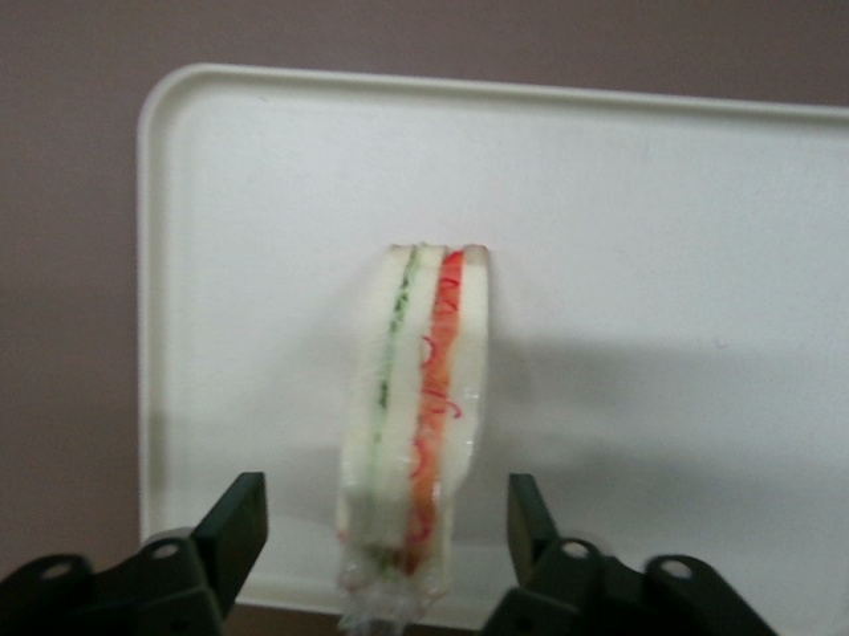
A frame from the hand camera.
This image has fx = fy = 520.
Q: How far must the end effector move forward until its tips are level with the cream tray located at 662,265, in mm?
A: 87
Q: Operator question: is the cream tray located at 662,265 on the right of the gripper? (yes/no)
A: Yes
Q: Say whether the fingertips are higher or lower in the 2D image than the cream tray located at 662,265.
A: Lower
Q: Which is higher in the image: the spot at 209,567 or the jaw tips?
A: The jaw tips
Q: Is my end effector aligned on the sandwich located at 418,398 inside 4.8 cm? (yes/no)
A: Yes
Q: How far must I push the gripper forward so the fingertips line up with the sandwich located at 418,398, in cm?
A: 2.7
